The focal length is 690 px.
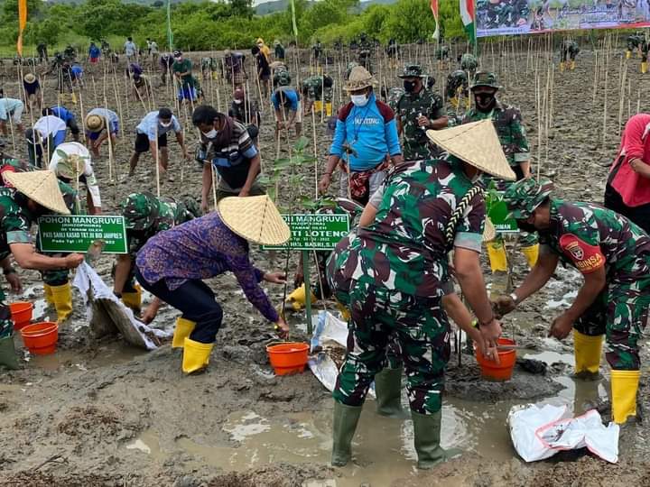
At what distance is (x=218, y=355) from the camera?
14.8 ft

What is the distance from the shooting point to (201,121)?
5.45 m

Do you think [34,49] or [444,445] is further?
[34,49]

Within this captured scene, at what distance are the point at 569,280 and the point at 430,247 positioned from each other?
338 cm

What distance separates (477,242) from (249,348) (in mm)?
2322

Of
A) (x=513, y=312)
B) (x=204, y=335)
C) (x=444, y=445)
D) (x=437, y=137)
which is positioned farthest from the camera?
(x=513, y=312)

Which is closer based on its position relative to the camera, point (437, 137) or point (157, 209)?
point (437, 137)

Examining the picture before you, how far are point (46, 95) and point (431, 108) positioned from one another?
17939mm

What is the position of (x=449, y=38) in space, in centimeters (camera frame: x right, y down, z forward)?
(584, -966, 3259)

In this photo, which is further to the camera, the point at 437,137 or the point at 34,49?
the point at 34,49

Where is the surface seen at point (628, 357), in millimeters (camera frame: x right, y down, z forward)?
(1476, 555, 3365)

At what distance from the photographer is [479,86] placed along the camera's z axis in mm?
5051

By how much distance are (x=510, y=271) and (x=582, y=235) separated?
0.79 metres

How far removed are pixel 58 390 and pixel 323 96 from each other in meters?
10.2

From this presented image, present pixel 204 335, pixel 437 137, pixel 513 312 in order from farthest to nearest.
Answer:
pixel 513 312 → pixel 204 335 → pixel 437 137

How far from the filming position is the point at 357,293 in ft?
9.31

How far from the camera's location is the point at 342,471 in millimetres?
3178

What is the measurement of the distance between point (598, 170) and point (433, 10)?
18.2 feet

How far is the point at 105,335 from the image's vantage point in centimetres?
485

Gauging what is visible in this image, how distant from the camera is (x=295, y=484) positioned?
3.04m

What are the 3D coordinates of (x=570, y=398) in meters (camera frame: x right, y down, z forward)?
(1.37, 0.87, 3.88)

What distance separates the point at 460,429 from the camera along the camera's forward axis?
359 centimetres

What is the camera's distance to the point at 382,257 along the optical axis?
2793mm
